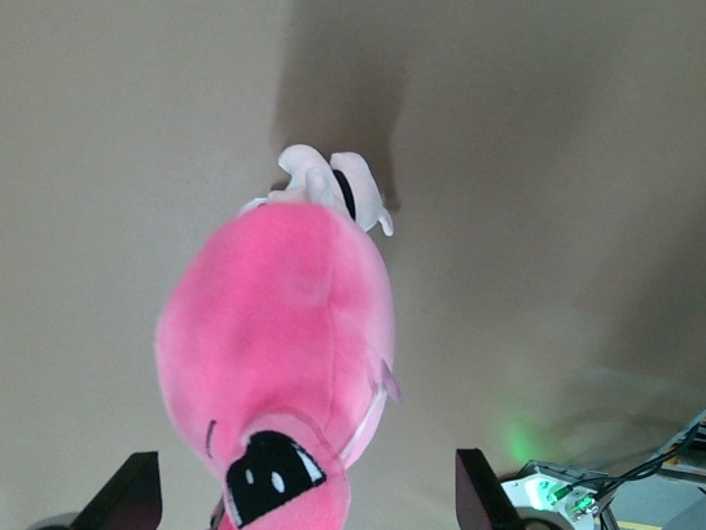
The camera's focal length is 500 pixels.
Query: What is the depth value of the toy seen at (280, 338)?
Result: approx. 256 millimetres
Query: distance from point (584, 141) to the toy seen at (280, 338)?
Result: approx. 436 millimetres
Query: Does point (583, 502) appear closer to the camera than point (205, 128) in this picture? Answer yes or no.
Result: no
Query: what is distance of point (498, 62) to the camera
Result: approx. 491 millimetres
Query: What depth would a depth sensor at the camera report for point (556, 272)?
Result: approx. 643 millimetres
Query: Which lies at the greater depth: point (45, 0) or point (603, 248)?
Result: point (603, 248)
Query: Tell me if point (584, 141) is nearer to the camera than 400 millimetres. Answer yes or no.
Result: no
